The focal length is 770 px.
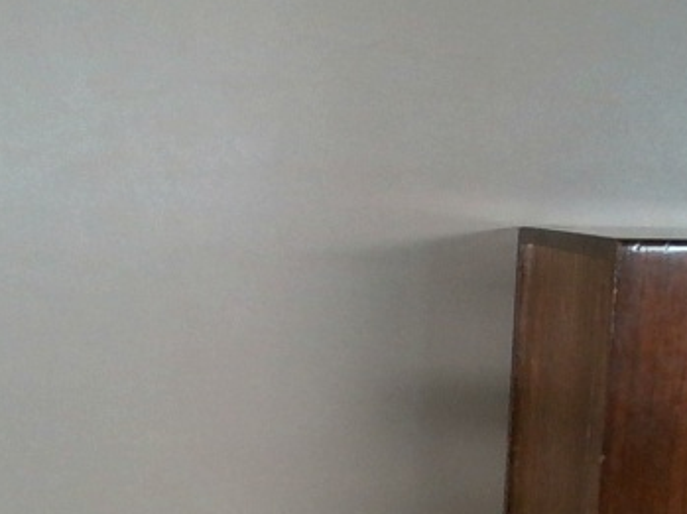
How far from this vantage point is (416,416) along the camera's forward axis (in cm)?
60.2

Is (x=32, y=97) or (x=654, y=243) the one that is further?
(x=32, y=97)

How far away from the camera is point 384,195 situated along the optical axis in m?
0.591

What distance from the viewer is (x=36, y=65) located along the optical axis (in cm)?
58.3

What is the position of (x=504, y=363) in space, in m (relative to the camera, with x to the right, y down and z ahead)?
(0.128, 0.085, 0.600)

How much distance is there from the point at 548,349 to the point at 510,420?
0.118 meters

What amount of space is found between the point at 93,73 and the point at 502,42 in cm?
30.4

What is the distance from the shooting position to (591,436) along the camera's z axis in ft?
1.340

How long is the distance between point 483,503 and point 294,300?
227mm

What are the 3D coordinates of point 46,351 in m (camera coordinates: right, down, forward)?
(-0.234, 0.075, 0.597)

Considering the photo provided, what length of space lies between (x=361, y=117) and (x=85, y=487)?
14.44 inches

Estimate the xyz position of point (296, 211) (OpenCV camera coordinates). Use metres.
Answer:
(-0.036, -0.033, 0.592)

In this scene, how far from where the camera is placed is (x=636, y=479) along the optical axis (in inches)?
15.37

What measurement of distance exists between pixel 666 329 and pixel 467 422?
0.246m

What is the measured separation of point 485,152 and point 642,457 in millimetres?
275

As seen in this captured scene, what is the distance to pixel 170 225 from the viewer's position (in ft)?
1.939

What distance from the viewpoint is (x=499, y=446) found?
60.4 cm

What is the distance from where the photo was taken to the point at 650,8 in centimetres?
58.3

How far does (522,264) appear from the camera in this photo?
0.583 m

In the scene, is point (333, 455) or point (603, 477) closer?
point (603, 477)

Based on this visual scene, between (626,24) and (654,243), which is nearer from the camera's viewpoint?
(654,243)
